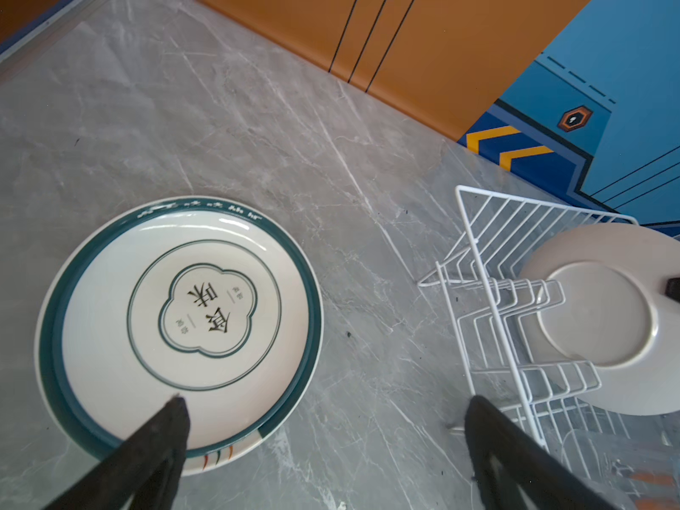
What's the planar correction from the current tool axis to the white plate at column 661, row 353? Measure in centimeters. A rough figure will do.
30 centimeters to the right and 10 centimeters down
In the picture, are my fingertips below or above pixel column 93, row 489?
Above
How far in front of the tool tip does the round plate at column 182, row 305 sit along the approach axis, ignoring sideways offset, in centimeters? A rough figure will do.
13 centimeters
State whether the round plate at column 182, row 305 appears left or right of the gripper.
Left
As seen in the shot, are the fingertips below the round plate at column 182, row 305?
Yes
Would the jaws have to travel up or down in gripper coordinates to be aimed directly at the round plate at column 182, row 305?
Down
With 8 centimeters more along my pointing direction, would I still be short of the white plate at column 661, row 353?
Yes
